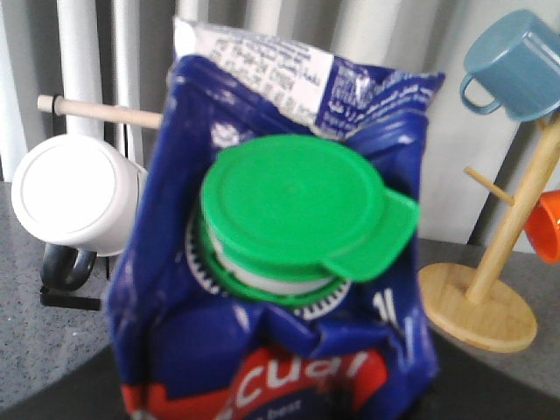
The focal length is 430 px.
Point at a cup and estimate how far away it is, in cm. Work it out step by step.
Pixel: (541, 225)
Opposite edges: (542, 194), (542, 258)
Span in the image = 258 - 194 = 64 px
Real span ≈ 6.6 cm
Distance = focal length * real span / span in the image = 430 * 6.6 / 64 = 44.3 cm
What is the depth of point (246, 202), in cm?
6.4
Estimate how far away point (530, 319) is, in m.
0.465
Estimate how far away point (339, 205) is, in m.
0.065
